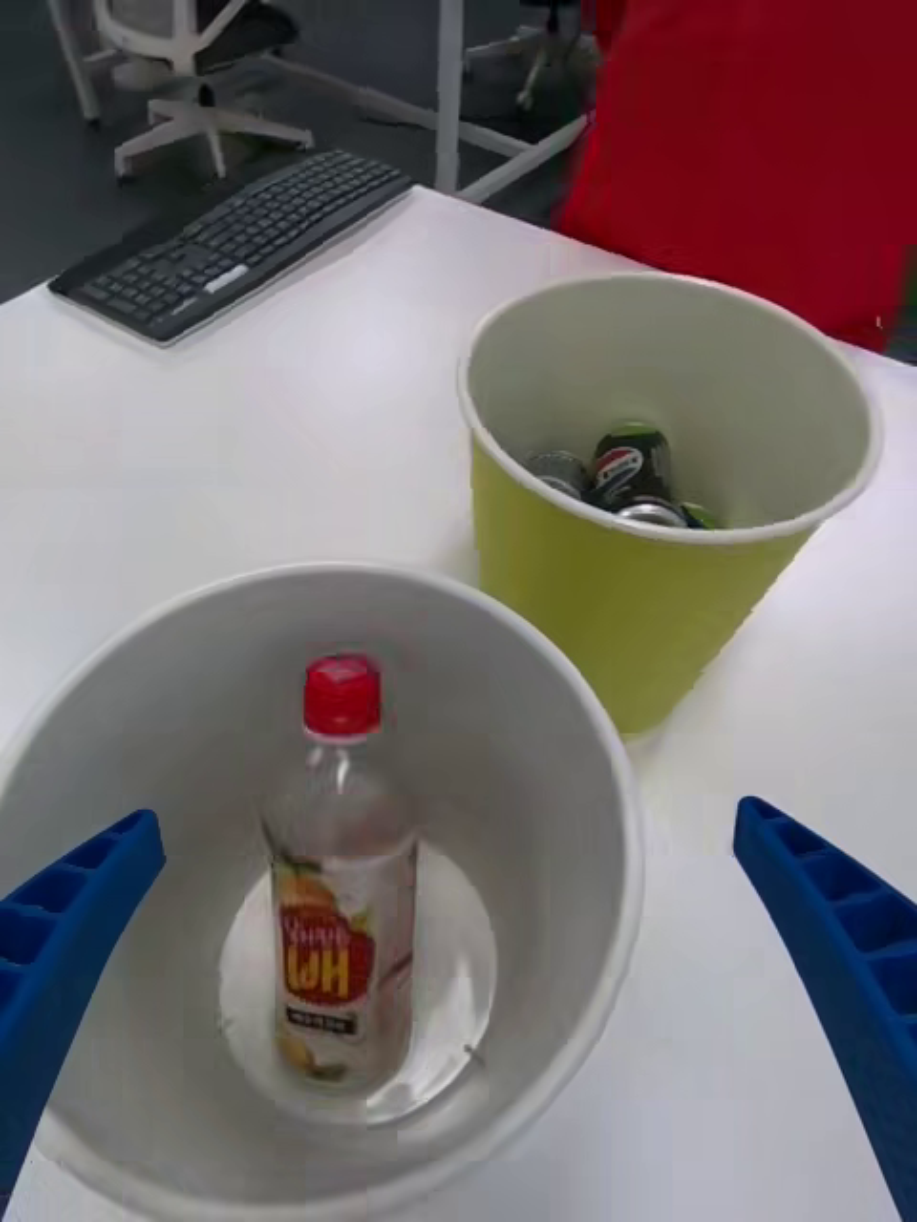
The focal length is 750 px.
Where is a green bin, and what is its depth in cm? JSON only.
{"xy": [631, 594], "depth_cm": 35.2}
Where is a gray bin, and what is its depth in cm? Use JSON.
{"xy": [572, 762], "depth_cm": 29.1}
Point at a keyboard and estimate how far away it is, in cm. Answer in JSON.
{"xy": [230, 239], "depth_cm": 80.3}
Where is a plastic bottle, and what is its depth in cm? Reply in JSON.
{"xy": [341, 896], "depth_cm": 28.7}
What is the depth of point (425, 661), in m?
0.332
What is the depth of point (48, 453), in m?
0.636
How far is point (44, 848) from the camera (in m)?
0.244
